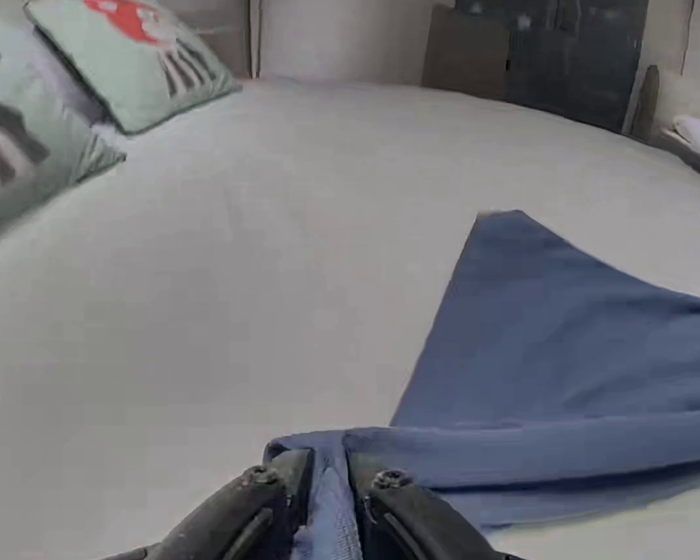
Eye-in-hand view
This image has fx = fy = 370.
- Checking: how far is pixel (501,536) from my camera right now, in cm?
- Depth: 11.8 centimetres.
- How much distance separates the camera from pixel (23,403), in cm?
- Roughly 14.5 centimetres.
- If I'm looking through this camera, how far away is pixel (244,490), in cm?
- It's roughly 7.9 centimetres from the lens.
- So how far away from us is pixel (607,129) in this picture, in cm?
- It's 230.6 centimetres away.
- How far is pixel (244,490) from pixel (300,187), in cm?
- 32.0 centimetres
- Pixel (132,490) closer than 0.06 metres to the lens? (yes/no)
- No
